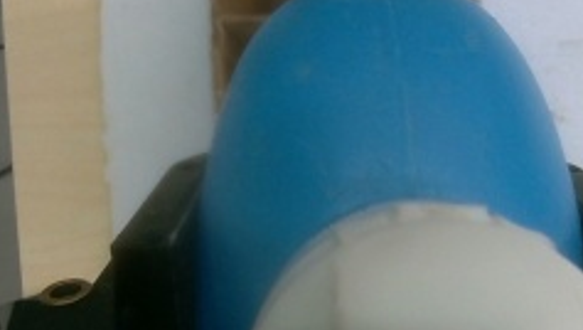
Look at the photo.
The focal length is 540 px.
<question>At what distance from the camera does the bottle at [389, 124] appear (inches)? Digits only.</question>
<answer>2.9</answer>
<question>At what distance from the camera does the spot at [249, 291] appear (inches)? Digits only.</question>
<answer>2.9</answer>
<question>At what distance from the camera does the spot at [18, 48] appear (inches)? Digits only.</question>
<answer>16.5</answer>
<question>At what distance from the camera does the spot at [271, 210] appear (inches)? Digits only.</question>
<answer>2.9</answer>
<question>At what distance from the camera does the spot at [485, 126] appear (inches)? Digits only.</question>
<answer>3.0</answer>
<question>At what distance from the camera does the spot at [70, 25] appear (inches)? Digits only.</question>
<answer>16.2</answer>
